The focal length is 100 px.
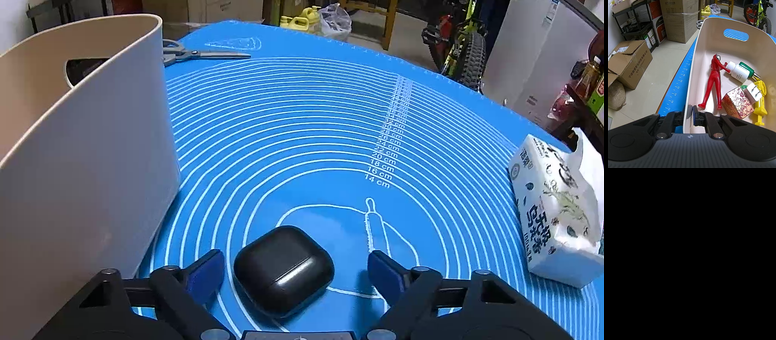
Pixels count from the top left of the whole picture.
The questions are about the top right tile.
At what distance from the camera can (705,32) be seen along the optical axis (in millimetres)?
222

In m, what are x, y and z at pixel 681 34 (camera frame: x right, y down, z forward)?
(-0.105, -0.522, 0.927)

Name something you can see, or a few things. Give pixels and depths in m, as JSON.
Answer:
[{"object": "yellow toy", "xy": [760, 102], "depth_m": 0.180}, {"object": "white plug", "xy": [753, 93], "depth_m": 0.158}, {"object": "white bottle", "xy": [737, 71], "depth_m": 0.222}, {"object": "patterned box", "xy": [737, 104], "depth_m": 0.161}, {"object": "bin", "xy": [716, 33], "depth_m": 0.250}, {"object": "green bottle", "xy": [747, 69], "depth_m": 0.236}]

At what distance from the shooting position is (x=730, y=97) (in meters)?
0.17

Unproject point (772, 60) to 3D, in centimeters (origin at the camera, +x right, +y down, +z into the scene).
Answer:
(21.6, -6.4, 18.6)

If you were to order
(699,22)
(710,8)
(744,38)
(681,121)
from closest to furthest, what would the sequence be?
(681,121)
(744,38)
(699,22)
(710,8)

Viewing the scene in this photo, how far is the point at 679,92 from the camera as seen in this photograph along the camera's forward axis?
9.11 inches

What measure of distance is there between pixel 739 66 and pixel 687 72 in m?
0.14

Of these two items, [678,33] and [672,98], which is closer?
[672,98]

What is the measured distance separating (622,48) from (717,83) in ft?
3.02

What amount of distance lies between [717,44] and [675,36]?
84.4cm

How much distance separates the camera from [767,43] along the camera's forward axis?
0.20 metres

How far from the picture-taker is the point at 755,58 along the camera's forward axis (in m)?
0.26

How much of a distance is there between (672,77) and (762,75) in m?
0.69

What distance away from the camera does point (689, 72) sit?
25.8cm

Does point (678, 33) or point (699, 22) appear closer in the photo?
point (699, 22)

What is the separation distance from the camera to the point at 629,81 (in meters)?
0.66

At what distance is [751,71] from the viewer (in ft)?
0.76
